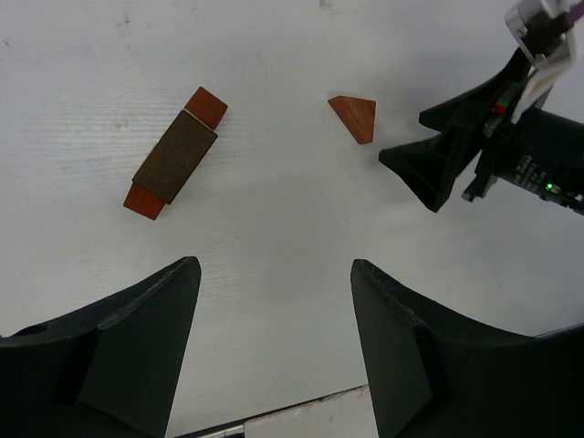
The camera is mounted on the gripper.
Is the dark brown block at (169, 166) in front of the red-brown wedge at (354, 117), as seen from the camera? Yes.
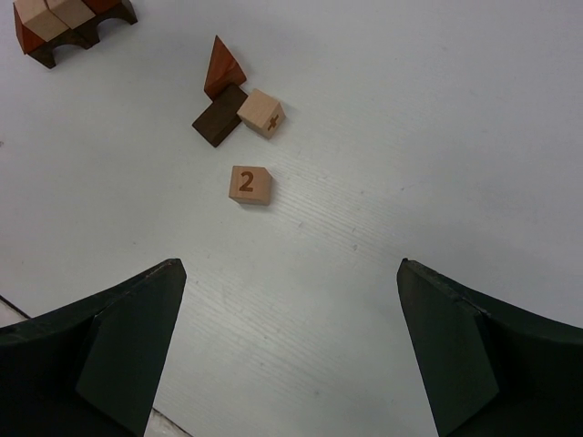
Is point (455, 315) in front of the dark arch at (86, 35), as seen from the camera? Yes.
